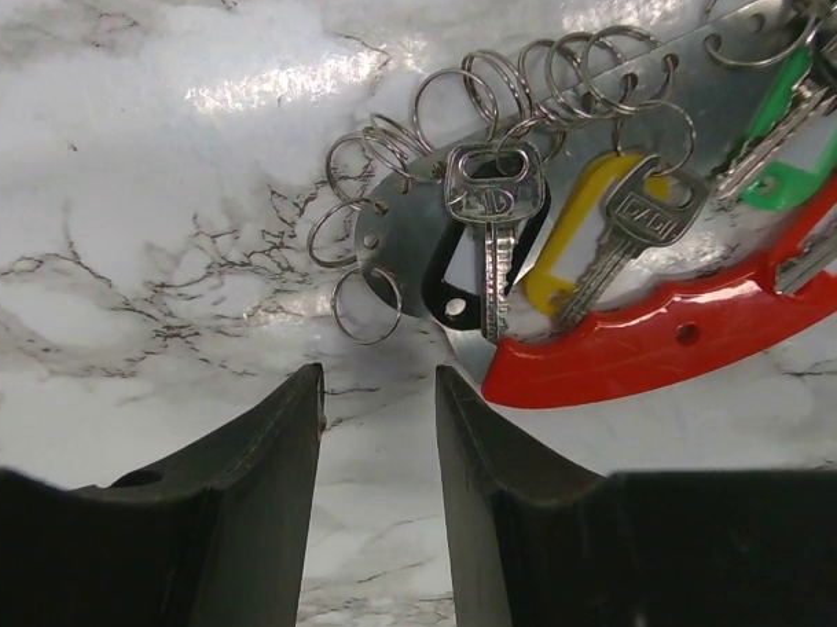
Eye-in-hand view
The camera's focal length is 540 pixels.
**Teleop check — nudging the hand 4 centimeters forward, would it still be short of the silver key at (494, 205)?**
no

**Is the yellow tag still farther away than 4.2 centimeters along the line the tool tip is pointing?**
no

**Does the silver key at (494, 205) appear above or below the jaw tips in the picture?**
above

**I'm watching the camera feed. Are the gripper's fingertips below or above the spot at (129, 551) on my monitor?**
above

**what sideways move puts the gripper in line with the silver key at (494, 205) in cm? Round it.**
right: 3

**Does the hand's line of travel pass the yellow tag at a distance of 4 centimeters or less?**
no

